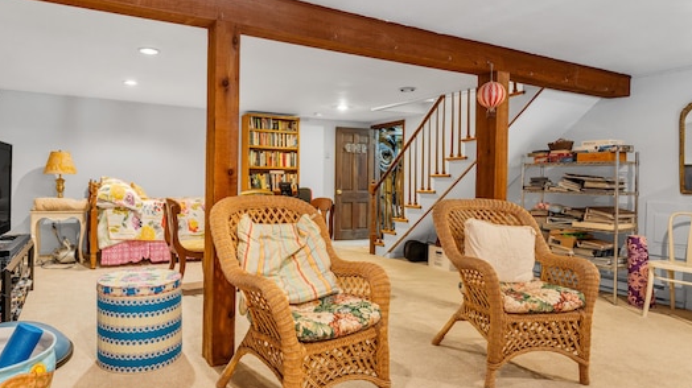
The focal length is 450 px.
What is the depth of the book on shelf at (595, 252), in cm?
421.9
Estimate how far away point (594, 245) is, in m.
4.21
